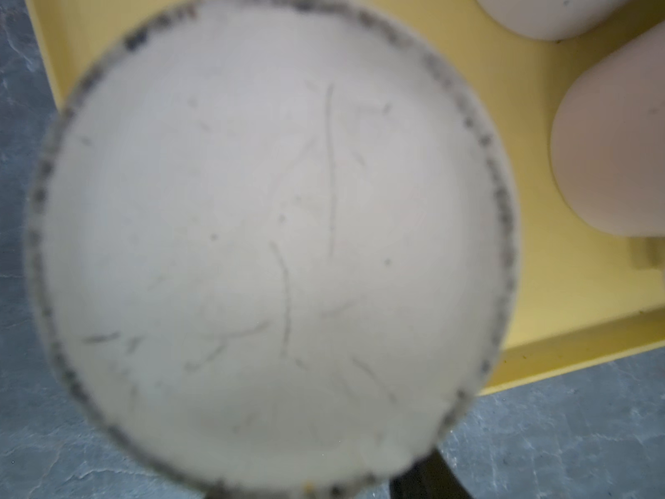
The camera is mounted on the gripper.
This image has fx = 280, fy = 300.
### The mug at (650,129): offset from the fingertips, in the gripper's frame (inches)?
Right: 4 inches, up: 3 inches, forward: 1 inch.

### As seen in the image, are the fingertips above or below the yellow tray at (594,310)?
The fingertips appear below the yellow tray at (594,310) in the image.

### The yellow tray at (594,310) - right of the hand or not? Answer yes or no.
Yes.

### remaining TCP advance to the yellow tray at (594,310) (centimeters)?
5 centimeters.

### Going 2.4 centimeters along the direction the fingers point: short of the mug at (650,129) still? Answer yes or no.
Yes.

